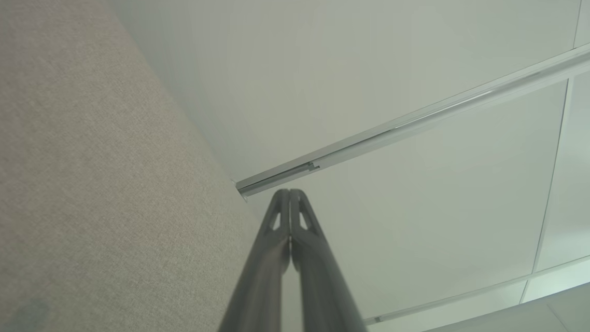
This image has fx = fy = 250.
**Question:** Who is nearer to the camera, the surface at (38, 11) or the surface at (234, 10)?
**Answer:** the surface at (38, 11)

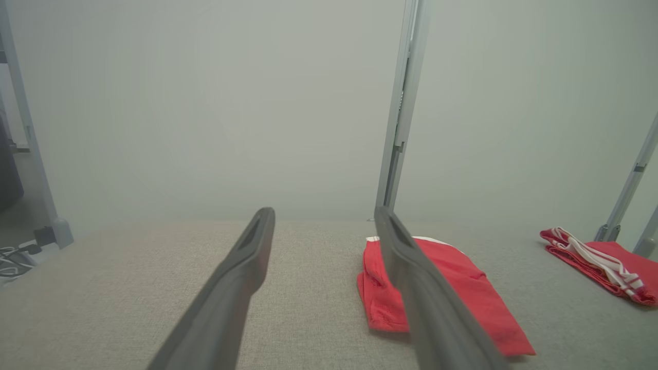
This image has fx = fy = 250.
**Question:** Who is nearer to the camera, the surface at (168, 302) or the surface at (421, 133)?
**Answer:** the surface at (168, 302)

